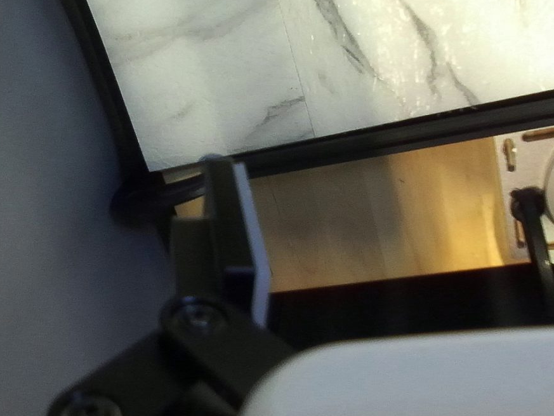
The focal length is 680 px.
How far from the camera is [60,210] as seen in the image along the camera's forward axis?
532 mm

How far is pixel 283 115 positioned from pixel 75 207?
0.194m

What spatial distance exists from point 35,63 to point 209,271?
0.461 m

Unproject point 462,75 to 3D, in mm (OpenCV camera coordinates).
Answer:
(141, -103, 566)

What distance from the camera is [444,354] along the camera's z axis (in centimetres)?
8.1

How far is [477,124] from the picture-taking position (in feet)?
1.879

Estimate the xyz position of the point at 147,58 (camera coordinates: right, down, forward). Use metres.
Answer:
(-0.111, -0.129, 0.581)

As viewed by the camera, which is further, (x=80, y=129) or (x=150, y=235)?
(x=150, y=235)

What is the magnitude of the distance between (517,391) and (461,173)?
55.5cm

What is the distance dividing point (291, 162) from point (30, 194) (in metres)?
0.228

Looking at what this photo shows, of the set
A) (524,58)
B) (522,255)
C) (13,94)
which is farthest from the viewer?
(522,255)

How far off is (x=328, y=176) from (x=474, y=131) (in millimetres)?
126

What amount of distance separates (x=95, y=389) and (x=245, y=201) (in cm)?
4.7

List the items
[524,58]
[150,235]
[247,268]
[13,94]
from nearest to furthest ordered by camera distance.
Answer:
[247,268] → [13,94] → [524,58] → [150,235]

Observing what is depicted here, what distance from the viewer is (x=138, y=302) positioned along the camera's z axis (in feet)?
2.114

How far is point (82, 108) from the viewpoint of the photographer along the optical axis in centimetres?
59.5

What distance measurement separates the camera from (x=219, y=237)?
0.115 m

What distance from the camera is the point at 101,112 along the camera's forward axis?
2.027 feet

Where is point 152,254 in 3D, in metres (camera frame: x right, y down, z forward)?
(-0.126, 0.047, 0.691)

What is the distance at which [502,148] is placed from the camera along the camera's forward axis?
1.948ft

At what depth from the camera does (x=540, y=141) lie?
0.592 meters

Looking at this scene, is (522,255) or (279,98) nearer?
(279,98)

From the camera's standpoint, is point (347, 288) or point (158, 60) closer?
point (158, 60)
